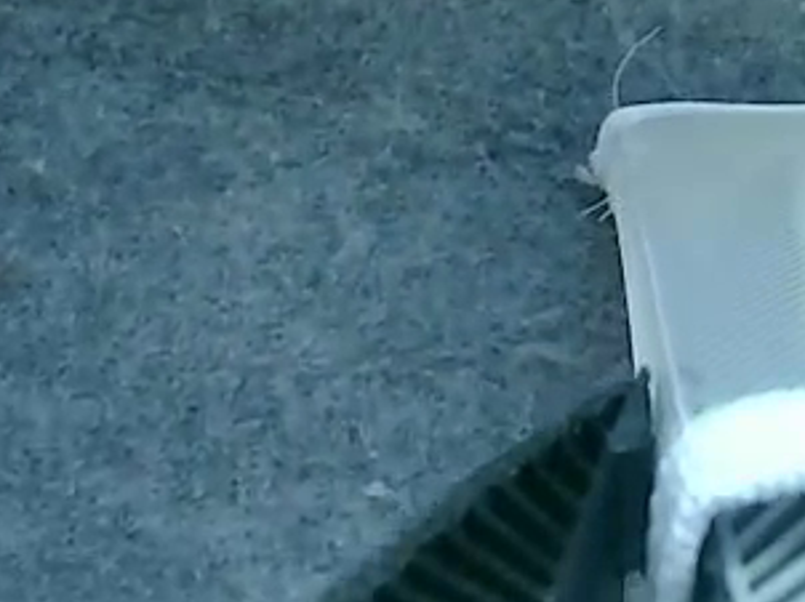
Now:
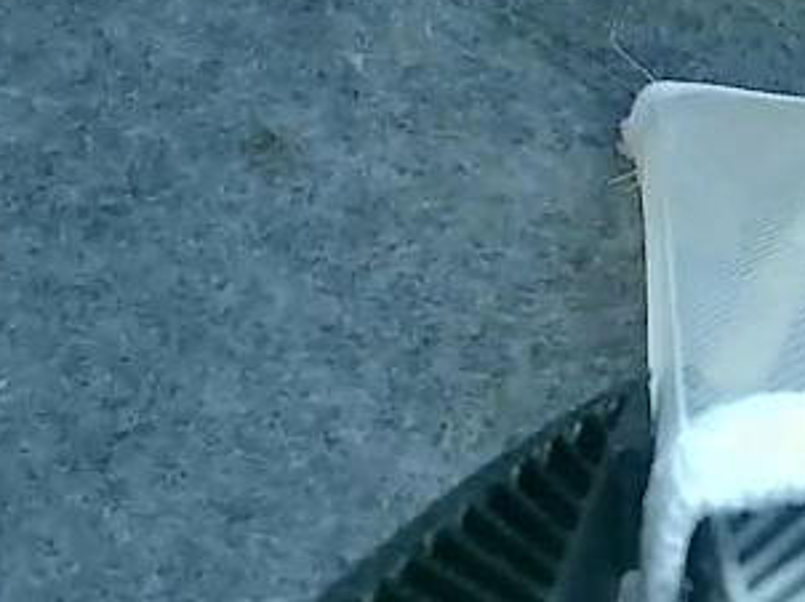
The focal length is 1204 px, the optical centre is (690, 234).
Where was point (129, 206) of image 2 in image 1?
out of view
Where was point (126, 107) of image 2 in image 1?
out of view
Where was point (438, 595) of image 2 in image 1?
on the gripper
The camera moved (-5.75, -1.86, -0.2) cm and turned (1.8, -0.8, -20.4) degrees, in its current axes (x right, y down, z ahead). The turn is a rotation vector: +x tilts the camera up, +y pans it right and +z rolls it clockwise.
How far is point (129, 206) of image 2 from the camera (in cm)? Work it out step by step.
Same point in image 1: out of view, so can't triangulate
Depth ≈ 28.2 cm
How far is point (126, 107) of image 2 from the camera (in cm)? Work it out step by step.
Same point in image 1: out of view, so can't triangulate
Depth ≈ 28.7 cm
